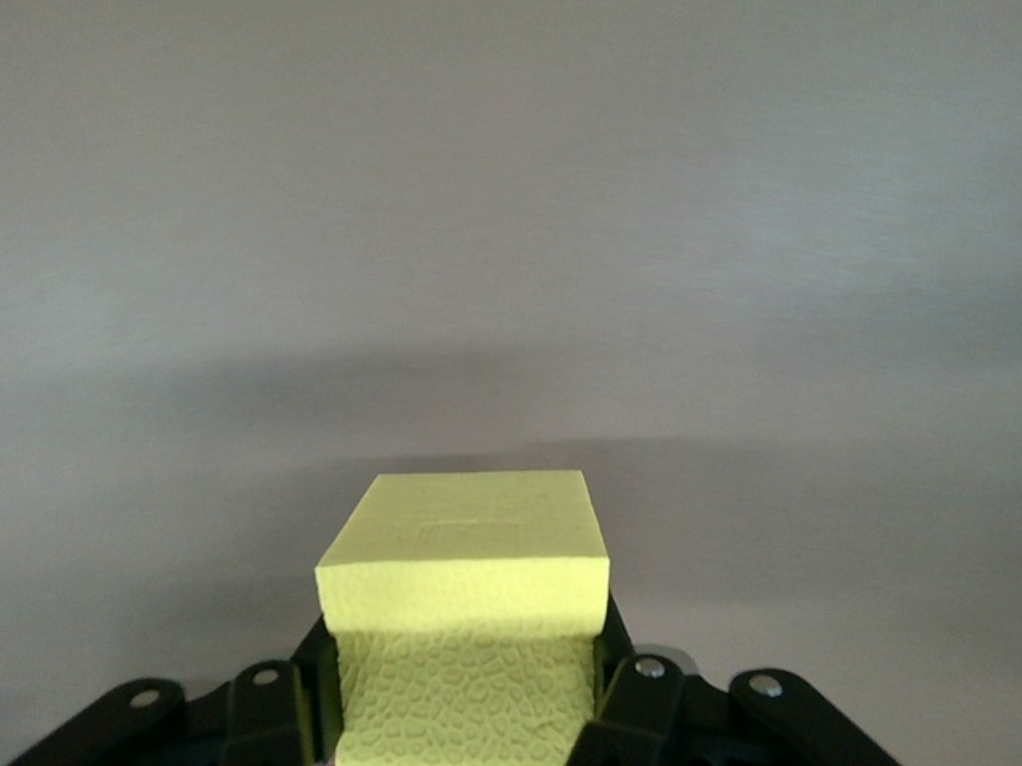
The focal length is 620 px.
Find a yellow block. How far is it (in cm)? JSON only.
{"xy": [463, 583], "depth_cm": 12.4}
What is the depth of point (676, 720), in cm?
9.9
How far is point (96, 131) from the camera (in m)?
0.24
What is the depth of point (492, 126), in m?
0.23
